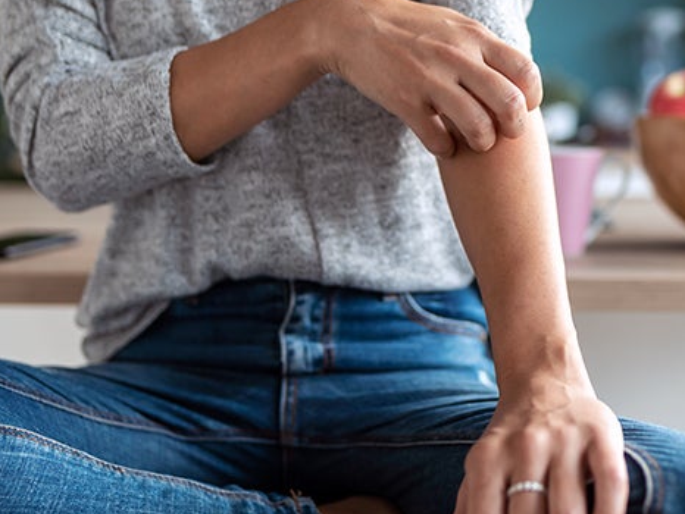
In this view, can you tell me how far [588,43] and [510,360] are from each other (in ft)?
13.9

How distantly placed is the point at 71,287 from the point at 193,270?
200 mm

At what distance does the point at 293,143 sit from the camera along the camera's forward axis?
3.53ft

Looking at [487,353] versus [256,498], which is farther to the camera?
[487,353]

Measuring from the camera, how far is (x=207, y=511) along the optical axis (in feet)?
2.86

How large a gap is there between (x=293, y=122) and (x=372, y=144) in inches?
2.8

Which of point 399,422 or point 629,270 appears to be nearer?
point 399,422

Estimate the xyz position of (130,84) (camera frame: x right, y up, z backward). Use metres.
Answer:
(-0.17, 0.14, -1.02)

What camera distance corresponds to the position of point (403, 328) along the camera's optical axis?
3.41 feet

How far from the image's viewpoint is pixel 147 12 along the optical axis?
3.64ft

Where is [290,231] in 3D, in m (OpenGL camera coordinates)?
(-0.04, 0.02, -1.04)

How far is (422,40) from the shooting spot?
88cm

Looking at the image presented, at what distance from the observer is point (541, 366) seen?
2.59 feet

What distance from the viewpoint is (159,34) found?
1113 millimetres

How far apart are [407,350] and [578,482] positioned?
36cm

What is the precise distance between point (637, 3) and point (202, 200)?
408 cm

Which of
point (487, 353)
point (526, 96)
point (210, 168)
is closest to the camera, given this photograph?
point (526, 96)

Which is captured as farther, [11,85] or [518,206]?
[11,85]

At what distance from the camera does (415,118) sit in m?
0.90

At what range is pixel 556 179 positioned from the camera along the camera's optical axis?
124 centimetres

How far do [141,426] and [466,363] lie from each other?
0.27 m

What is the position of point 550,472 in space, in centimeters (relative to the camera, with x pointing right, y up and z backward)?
(11, -12, -69)

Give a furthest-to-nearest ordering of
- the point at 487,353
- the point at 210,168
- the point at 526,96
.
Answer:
1. the point at 487,353
2. the point at 210,168
3. the point at 526,96
